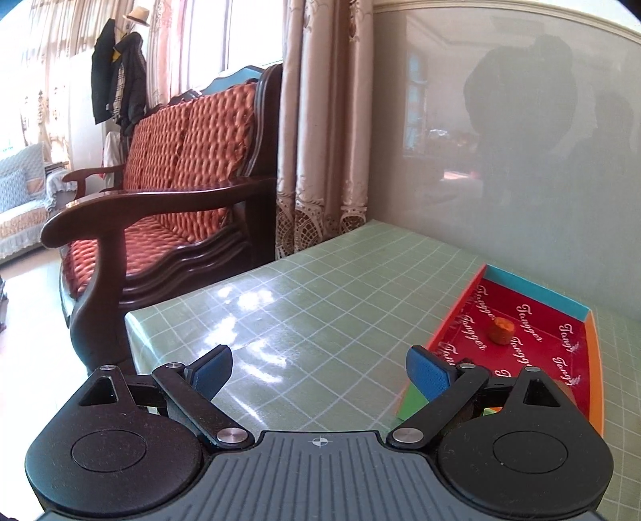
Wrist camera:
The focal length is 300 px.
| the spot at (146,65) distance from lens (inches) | 52.7 |
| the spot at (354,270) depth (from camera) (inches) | 16.8 |
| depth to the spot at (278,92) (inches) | 25.5 |
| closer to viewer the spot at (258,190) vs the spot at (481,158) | spot at (481,158) |
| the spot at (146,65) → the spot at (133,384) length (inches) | 86.0 |
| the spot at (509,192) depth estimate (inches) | 18.5 |
